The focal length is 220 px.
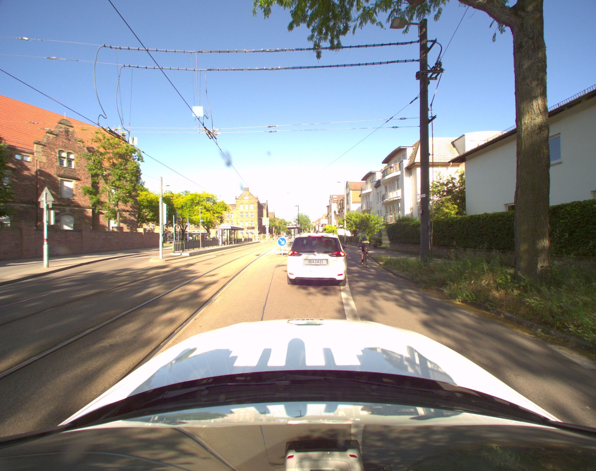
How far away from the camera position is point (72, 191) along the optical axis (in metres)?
31.2

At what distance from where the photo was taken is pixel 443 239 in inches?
483

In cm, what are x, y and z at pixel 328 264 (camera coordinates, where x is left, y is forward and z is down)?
(-73, 629, 84)

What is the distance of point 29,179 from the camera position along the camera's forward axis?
2812cm

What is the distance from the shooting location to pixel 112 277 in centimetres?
903

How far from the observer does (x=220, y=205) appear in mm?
57992

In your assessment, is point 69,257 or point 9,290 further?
point 69,257

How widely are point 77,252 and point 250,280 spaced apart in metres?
21.2

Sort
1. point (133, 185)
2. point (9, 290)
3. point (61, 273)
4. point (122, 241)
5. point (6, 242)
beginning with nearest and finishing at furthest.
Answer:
point (9, 290) → point (61, 273) → point (6, 242) → point (122, 241) → point (133, 185)

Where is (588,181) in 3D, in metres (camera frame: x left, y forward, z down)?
(-12.70, 9.88, -2.31)

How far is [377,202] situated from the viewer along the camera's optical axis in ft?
112

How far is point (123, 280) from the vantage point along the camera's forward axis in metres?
8.18

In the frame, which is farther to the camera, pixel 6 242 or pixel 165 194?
pixel 165 194

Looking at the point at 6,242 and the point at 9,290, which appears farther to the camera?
the point at 6,242

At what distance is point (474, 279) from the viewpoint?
4.83 m

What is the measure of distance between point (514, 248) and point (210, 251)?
2197 centimetres

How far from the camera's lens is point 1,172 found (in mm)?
15126

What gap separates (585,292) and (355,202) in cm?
4717

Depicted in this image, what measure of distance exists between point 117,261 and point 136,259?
998mm

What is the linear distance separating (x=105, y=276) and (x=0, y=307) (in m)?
4.33

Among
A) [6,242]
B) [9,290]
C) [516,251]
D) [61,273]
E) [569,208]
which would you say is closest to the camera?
[516,251]

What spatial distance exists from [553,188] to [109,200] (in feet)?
156

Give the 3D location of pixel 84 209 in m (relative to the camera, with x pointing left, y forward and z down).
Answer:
(31.39, 32.09, -3.47)
